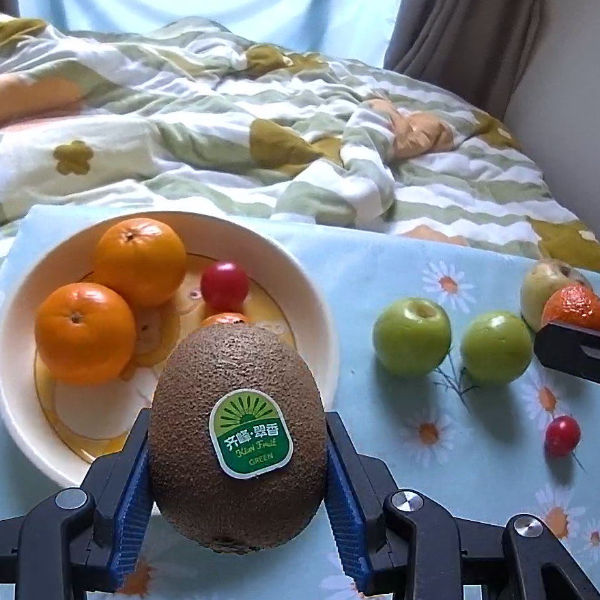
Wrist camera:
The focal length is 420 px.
Query: The pale blue daisy-print cloth at (478, 476) is the target. Which way does the green sticker at (238, 435) have to move in the image to reach it, right or left?
Result: right
Query: Is the green sticker at (238, 435) less than 40 mm wide? Write 1 for yes and 0 for no.
Result: 1
Query: With the camera as the reference point, is the pale blue daisy-print cloth at (478, 476) farther or closer than the green sticker at (238, 435)?
Result: farther
